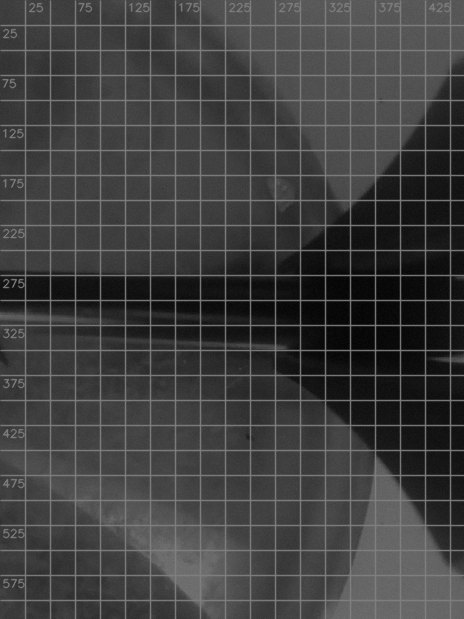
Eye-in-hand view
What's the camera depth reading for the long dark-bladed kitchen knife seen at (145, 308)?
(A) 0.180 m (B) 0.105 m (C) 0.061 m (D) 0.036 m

B

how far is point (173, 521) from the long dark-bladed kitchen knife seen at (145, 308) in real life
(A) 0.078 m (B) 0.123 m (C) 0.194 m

A

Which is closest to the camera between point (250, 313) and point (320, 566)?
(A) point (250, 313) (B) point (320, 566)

A

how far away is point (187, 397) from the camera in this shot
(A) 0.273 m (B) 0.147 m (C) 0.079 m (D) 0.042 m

B

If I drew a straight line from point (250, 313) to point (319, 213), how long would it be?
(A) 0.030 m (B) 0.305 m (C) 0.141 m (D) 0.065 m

D

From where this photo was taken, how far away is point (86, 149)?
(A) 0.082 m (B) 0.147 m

B

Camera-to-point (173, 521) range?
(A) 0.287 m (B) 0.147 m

B

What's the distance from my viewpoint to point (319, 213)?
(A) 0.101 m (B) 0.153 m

B

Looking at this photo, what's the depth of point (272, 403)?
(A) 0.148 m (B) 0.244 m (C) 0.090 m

A

